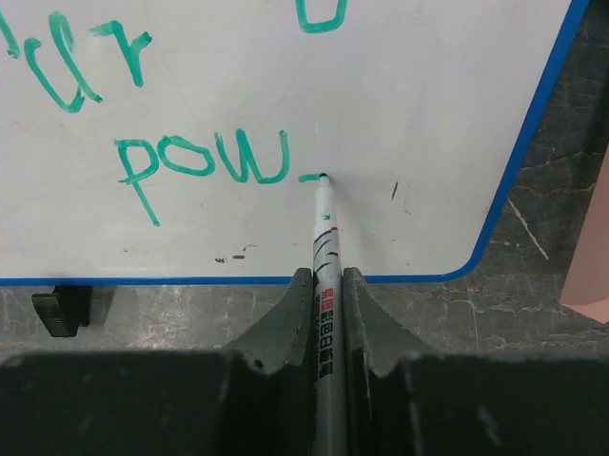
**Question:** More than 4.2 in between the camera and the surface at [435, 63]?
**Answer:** yes

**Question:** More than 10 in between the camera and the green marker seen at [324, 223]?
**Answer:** no

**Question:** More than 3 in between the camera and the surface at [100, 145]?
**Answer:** yes

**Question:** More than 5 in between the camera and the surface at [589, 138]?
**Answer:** yes

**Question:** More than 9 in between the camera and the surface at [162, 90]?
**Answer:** no

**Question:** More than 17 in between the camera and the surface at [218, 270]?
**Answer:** no

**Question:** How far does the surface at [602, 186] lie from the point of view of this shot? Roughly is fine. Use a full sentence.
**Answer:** In this image, the depth of the surface at [602, 186] is roughly 7 in.

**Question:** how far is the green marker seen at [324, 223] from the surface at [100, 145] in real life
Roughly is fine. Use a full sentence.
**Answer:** The distance separating the surface at [100, 145] and the green marker seen at [324, 223] is roughly 4 in.

